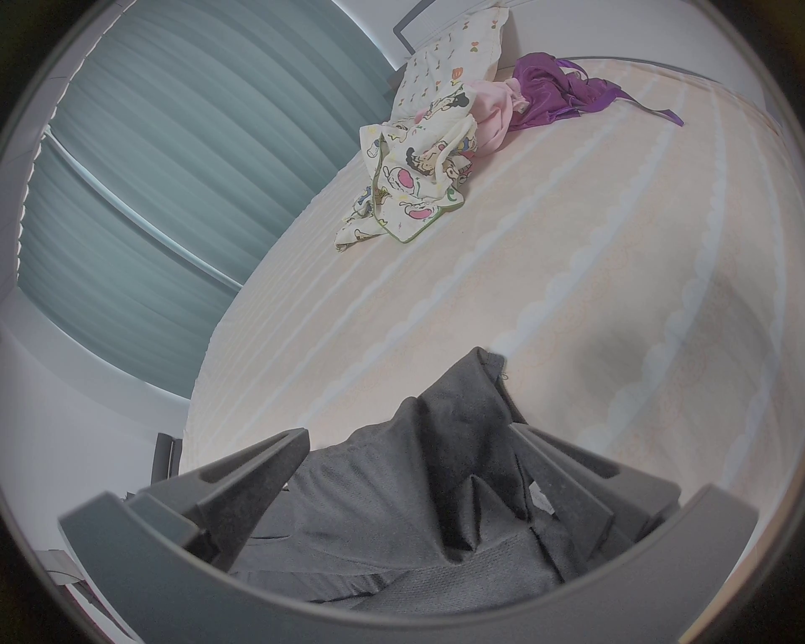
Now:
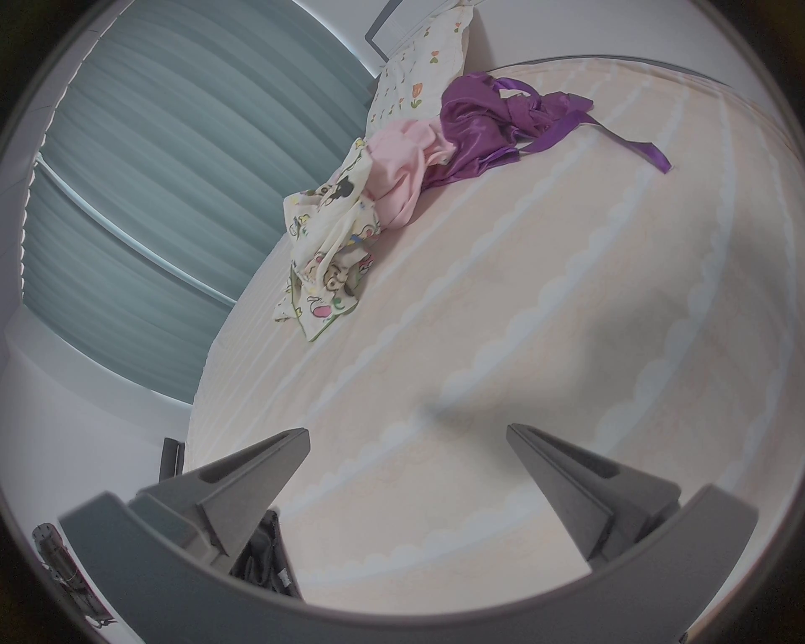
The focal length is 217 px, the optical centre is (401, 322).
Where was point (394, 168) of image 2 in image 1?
[491, 102]
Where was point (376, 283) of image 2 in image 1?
[484, 184]
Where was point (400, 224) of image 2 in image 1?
[490, 149]
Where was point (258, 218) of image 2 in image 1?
[272, 198]
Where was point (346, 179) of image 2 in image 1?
[462, 94]
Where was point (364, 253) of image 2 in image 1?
[467, 161]
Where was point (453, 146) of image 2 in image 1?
[526, 101]
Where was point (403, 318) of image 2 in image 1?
[535, 193]
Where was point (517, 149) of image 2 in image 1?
[576, 109]
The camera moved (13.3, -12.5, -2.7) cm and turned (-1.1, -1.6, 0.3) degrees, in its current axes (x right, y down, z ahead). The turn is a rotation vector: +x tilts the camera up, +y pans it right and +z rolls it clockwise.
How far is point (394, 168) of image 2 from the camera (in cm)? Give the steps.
Match in image 1: (491, 102)
Lens distortion: too large to triangulate
Depth: about 21.5 cm
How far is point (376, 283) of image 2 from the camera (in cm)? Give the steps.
Match in image 1: (484, 184)
Lens distortion: too large to triangulate
Depth: about 24.3 cm
